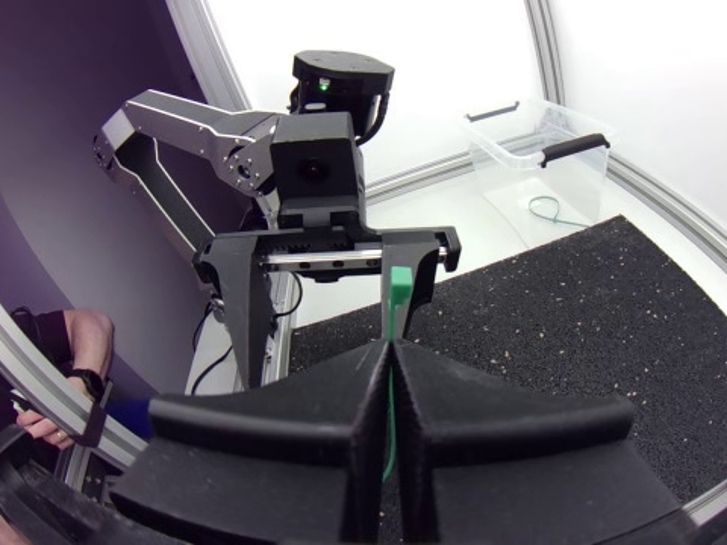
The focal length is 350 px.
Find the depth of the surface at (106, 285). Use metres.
1.29m
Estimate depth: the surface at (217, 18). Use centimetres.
54cm
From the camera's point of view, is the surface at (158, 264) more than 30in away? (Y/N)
Y
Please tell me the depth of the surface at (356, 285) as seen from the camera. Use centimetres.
59cm
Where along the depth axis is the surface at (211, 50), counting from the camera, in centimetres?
55cm
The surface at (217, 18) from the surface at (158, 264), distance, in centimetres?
150cm
